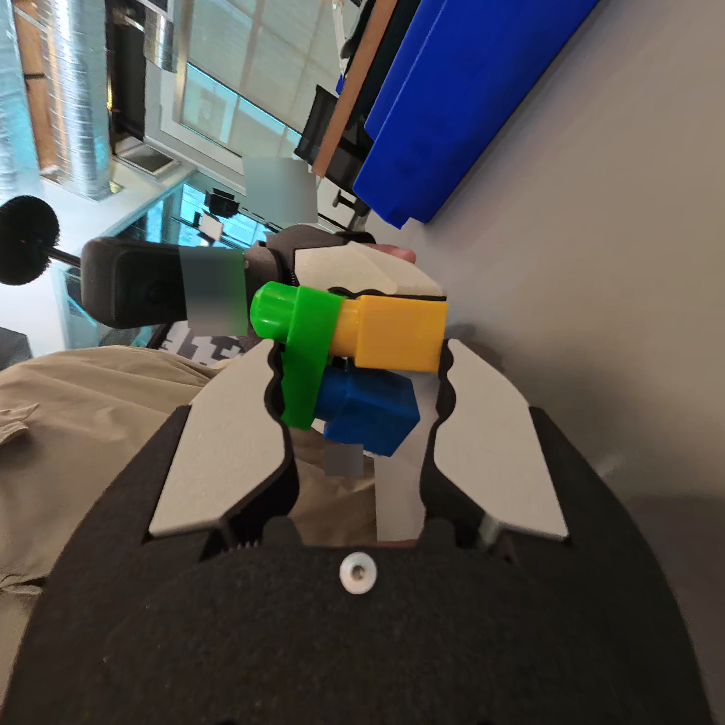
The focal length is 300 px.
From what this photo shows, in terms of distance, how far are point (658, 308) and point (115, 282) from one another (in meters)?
0.24

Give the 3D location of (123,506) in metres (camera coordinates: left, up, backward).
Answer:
(0.049, -0.030, -0.062)

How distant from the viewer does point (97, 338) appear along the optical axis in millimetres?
3468

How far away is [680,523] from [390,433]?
4.11 inches

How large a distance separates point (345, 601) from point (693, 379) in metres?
0.14

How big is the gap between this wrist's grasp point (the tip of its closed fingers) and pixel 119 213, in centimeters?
405.9

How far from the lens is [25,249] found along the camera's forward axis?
4.326 ft

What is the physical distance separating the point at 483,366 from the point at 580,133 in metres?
0.21

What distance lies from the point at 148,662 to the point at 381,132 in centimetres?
36.7

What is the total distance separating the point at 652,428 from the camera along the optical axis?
4.54 inches

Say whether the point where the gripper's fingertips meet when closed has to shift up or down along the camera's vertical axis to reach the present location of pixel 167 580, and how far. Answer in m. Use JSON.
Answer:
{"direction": "down", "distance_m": 0.046}

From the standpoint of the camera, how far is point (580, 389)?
0.472ft

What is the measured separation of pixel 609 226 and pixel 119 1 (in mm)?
5012

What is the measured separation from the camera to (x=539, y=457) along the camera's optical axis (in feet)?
0.24

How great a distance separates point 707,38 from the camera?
0.15m

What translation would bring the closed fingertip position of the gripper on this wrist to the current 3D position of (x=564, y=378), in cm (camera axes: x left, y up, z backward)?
(-10.2, -1.7, -0.9)

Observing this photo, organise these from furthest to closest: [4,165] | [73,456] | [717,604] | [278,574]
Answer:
[4,165] > [73,456] > [717,604] > [278,574]

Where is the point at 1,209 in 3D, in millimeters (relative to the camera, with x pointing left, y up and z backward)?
(1386, 588, -1168)

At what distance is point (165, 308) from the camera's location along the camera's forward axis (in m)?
0.17

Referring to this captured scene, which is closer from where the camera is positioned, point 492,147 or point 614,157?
point 614,157

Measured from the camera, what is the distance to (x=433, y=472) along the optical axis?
7.1cm

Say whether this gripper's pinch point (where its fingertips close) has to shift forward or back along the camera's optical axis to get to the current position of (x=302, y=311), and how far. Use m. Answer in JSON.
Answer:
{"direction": "back", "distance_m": 0.021}

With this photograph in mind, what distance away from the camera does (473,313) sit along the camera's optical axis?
0.24 metres

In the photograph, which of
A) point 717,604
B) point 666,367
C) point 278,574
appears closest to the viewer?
point 278,574

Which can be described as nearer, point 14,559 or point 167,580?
point 167,580

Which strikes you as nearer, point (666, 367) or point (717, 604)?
point (717, 604)

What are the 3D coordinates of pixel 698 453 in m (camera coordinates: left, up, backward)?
(-0.113, -0.031, -0.102)
